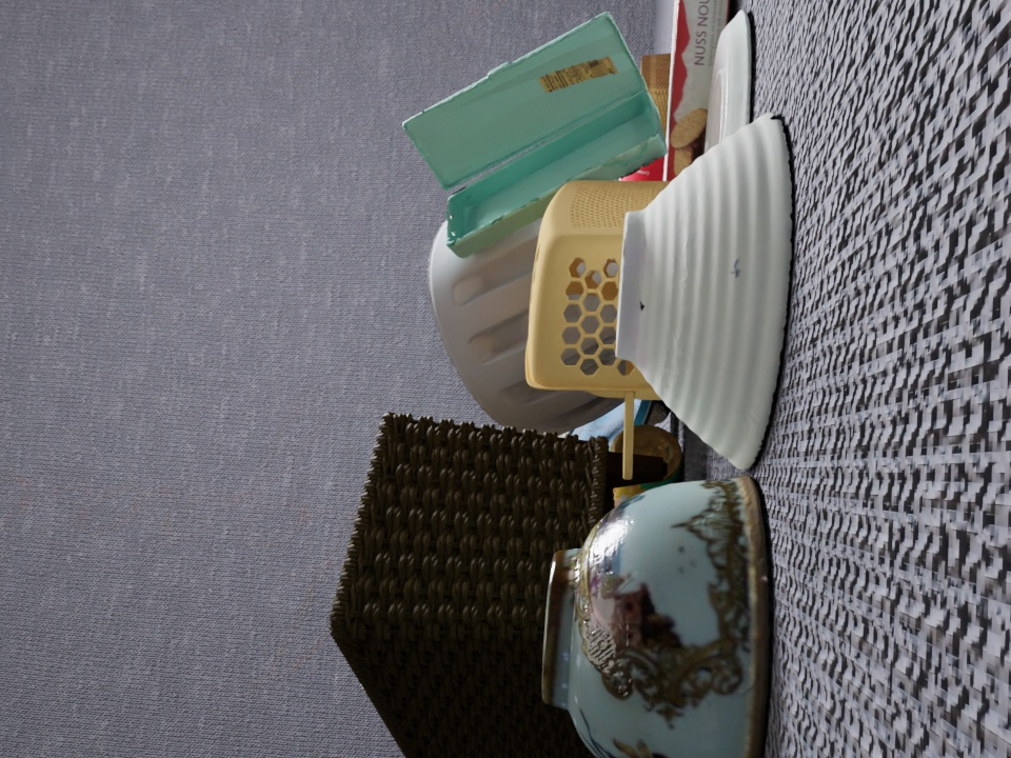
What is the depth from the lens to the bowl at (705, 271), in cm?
48.7
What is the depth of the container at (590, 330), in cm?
66.5
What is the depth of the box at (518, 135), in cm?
72.7
